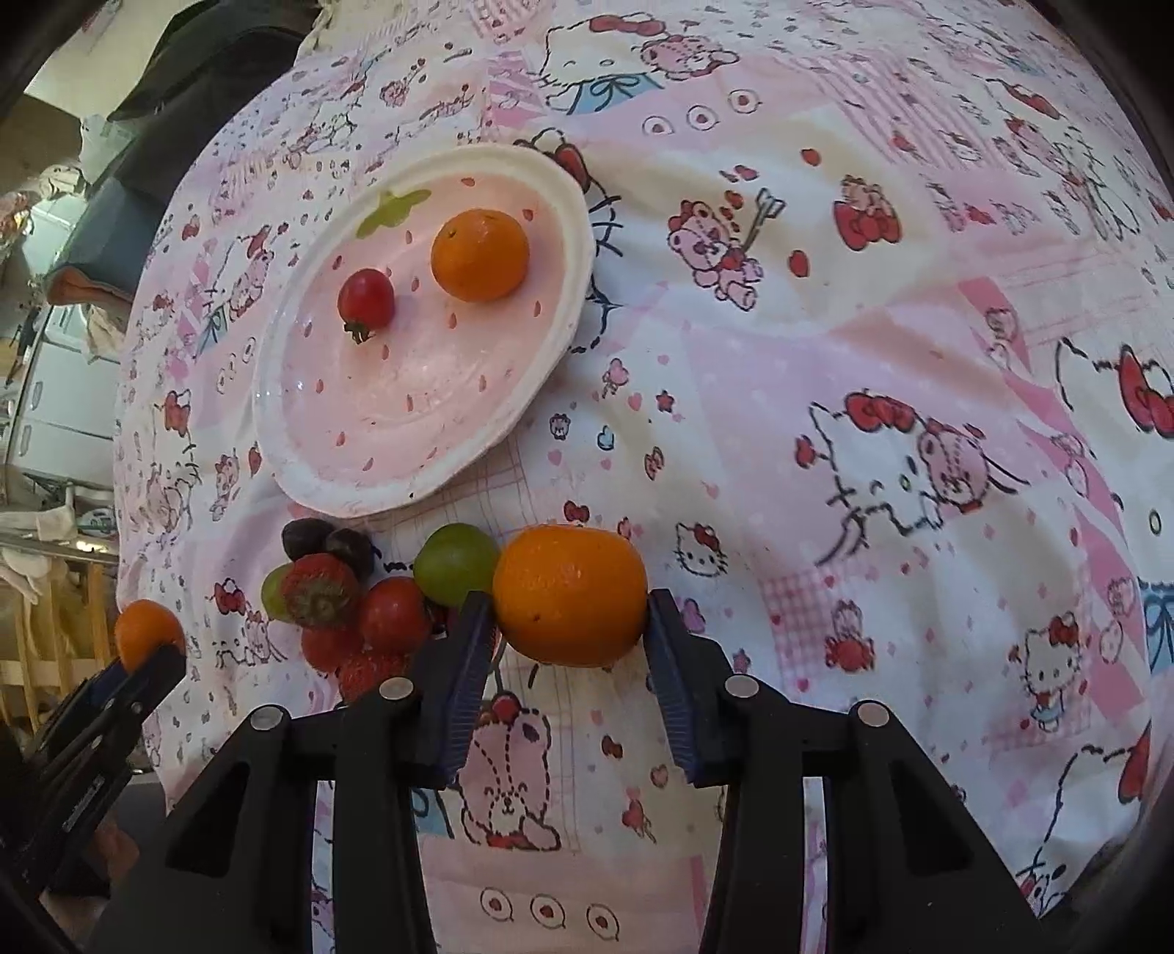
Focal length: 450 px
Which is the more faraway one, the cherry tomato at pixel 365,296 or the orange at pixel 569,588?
cherry tomato
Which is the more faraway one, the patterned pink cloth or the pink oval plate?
pink oval plate
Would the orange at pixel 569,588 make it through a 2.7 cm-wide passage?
No.
